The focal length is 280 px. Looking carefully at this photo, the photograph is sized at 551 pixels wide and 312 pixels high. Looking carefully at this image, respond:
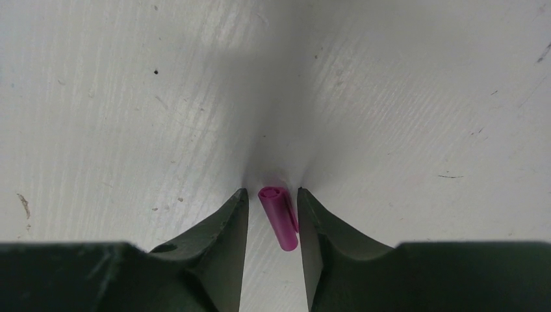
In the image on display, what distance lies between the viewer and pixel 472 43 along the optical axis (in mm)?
116

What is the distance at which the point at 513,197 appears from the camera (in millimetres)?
158

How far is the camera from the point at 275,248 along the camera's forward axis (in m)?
0.17

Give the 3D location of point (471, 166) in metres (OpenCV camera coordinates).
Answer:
(0.102, 0.004, 0.146)

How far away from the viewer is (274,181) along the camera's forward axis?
0.15 meters

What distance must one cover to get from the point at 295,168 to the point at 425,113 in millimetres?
67

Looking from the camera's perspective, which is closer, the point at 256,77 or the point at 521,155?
the point at 256,77

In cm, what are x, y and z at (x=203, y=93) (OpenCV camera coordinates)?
(-3.2, -2.9, 12.4)

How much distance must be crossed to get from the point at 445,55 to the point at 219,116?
10.2 centimetres

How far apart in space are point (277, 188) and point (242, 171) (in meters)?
0.02

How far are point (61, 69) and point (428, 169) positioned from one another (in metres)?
0.18

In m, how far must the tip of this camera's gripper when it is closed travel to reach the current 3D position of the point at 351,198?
0.04

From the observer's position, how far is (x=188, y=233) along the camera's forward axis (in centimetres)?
8.3

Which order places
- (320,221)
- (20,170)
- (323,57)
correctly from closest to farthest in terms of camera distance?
(320,221), (323,57), (20,170)

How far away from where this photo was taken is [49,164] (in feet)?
0.46

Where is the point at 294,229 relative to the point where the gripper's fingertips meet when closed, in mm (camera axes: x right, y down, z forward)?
(11, 22, 10)

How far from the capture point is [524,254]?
3.4 centimetres

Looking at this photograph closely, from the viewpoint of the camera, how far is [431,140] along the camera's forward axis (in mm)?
138

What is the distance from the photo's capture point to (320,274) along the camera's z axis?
69 mm

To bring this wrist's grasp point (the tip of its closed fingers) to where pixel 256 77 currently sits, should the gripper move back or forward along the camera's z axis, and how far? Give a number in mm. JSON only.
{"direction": "back", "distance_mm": 28}

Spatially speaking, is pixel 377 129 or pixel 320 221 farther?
pixel 377 129

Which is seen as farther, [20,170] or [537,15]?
[20,170]

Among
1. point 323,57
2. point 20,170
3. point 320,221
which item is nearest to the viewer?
point 320,221

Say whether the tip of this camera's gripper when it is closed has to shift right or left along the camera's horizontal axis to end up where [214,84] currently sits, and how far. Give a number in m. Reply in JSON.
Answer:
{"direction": "left", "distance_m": 0.026}

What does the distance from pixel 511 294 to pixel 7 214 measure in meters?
0.22

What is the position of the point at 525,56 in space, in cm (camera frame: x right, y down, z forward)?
(10.7, -4.3, 11.9)

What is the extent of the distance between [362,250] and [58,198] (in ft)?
0.56
